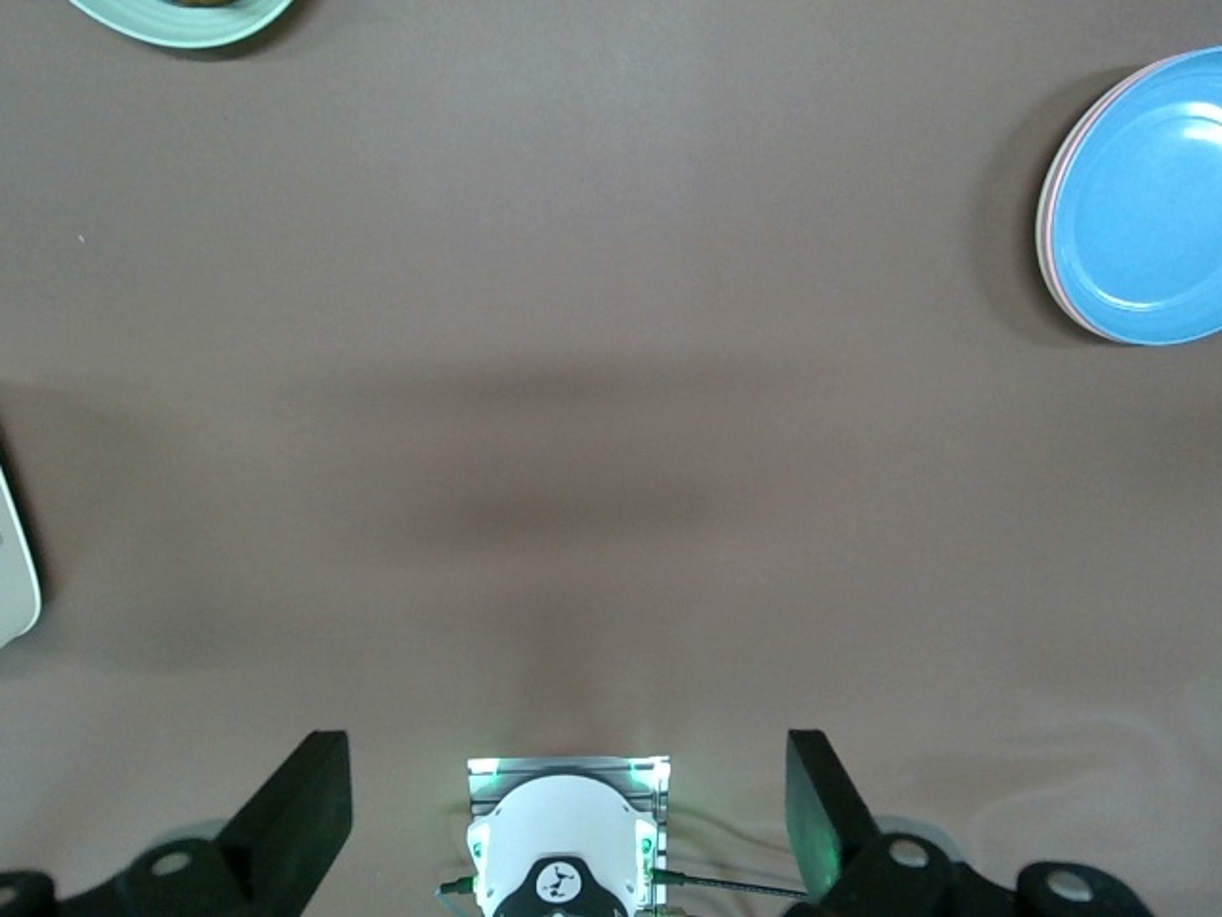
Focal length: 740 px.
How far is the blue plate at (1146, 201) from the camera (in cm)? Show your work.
Actual size ≈ 18.6 cm
Opposite edges: (1128, 79), (1128, 342)
Size in pixels = 342 - 79 = 263 px
Depth = focal length * actual size / size in pixels = 740 * 18.6 / 263 = 52.3 cm
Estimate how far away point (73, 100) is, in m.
0.491
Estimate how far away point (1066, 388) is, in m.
0.597
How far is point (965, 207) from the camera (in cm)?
54.3
